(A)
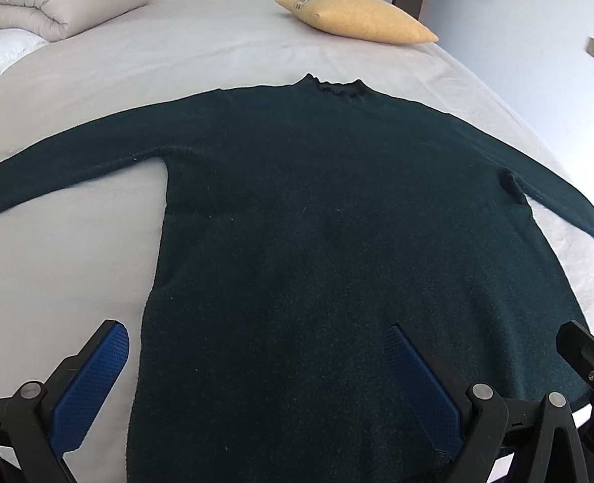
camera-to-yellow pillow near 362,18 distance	885 mm
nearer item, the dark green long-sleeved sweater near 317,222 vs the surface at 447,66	the dark green long-sleeved sweater near 317,222
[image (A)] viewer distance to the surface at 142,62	644 mm
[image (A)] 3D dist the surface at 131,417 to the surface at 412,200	392 mm
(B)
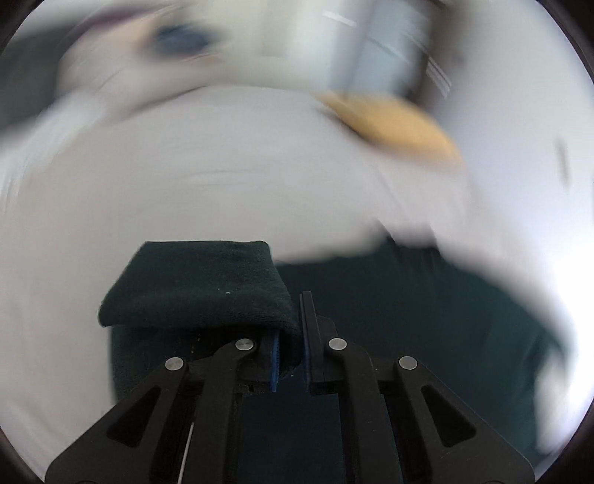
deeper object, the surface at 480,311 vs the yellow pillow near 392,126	the yellow pillow near 392,126
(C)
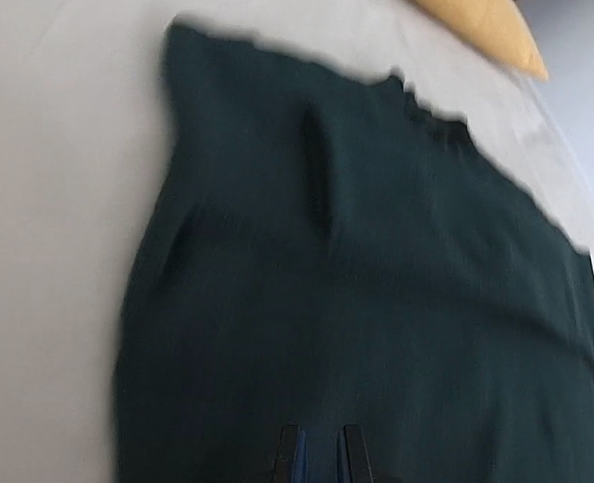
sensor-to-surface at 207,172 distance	229 mm
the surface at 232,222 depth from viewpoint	220 mm
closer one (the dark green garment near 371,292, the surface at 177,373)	the surface at 177,373
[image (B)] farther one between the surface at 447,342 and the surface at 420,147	the surface at 420,147
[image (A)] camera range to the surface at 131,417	184 mm
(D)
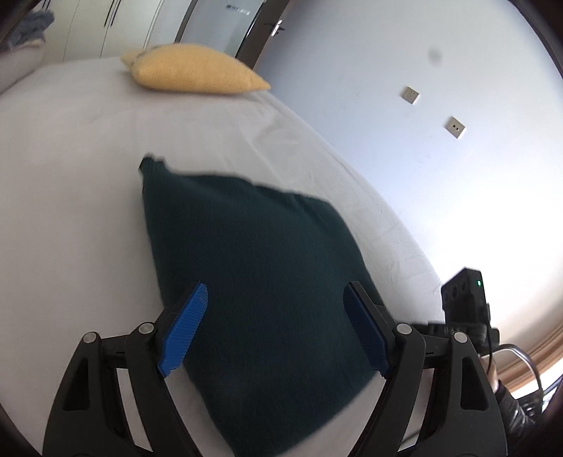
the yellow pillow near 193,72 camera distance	436 mm
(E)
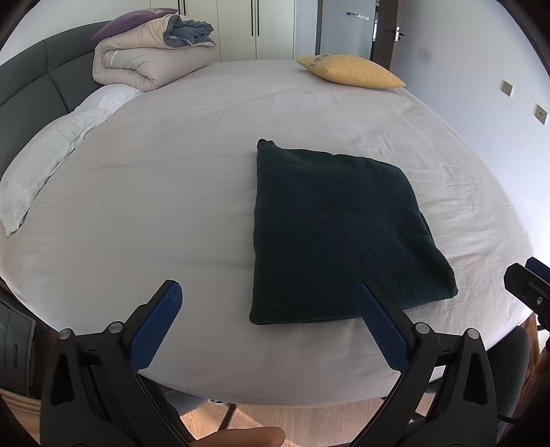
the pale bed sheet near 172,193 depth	303 mm
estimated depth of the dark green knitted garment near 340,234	235 mm
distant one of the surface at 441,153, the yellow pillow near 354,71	the yellow pillow near 354,71
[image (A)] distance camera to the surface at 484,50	1502 mm
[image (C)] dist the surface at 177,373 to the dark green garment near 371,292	124 mm
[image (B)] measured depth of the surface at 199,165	388 mm
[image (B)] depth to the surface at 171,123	549 mm
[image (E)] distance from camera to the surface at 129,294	197 mm
